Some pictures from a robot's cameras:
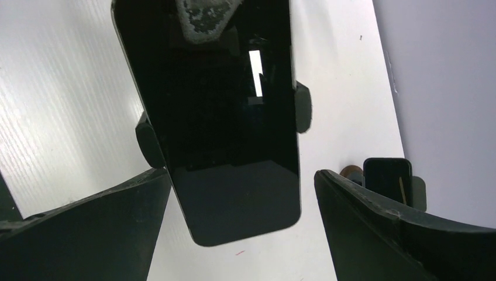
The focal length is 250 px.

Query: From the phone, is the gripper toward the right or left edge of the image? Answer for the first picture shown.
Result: Left
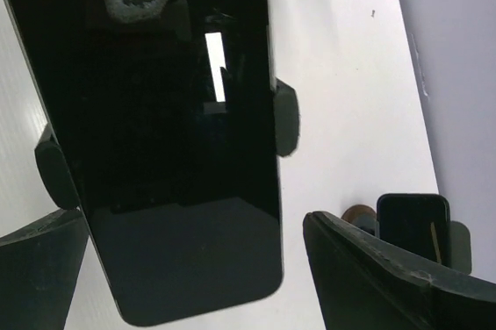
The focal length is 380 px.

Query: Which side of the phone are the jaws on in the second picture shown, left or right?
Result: Left
